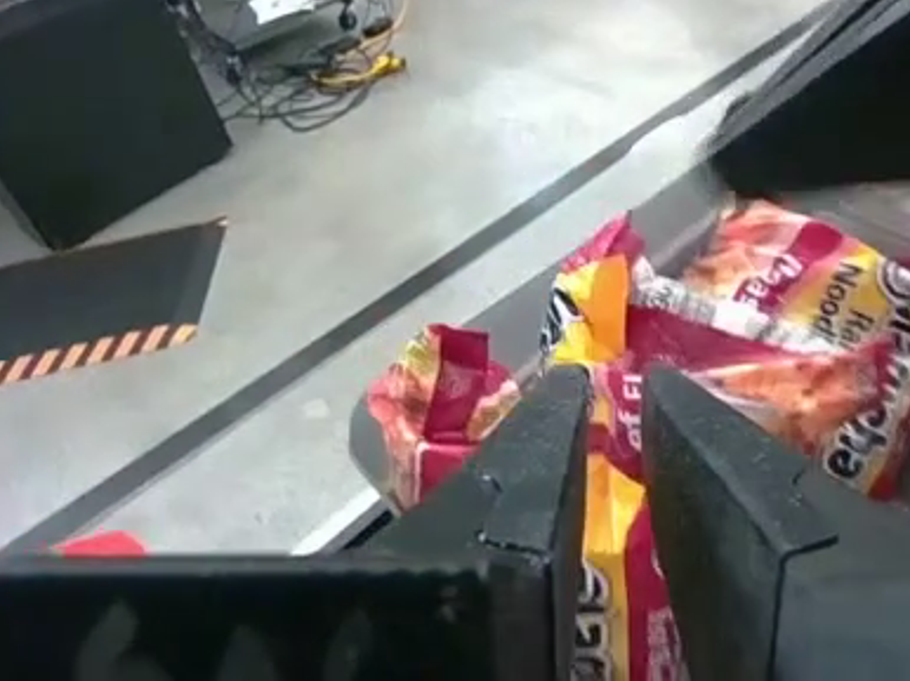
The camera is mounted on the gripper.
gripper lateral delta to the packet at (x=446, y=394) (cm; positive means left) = +3.4
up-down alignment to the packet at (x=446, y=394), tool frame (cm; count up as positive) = -3.7
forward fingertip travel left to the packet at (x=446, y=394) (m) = 0.066
